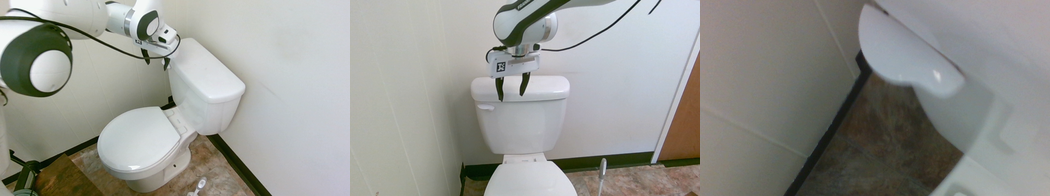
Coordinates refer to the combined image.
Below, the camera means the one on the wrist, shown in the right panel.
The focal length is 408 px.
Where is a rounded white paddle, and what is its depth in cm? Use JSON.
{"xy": [906, 58], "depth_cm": 24.5}
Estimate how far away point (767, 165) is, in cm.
62.4
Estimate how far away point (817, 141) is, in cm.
75.6
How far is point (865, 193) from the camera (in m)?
0.828
